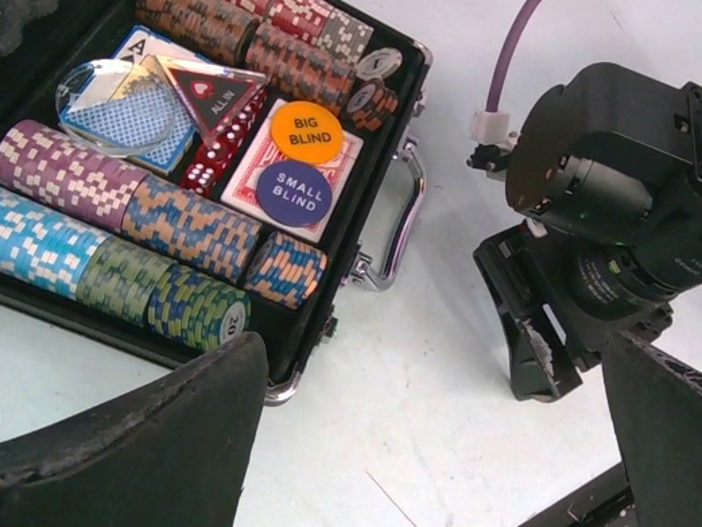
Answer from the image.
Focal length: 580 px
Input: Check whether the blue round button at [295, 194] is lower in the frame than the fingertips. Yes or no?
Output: no
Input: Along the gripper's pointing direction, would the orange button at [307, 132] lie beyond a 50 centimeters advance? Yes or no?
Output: no
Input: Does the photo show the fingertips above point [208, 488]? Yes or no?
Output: yes
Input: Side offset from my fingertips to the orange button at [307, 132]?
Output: 8.7 centimeters to the left
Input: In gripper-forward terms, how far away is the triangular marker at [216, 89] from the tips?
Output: about 25.0 centimeters
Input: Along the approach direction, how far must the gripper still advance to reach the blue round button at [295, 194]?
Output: about 19.4 centimeters
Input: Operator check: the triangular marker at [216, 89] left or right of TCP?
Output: left
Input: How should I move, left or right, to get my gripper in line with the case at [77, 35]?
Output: left
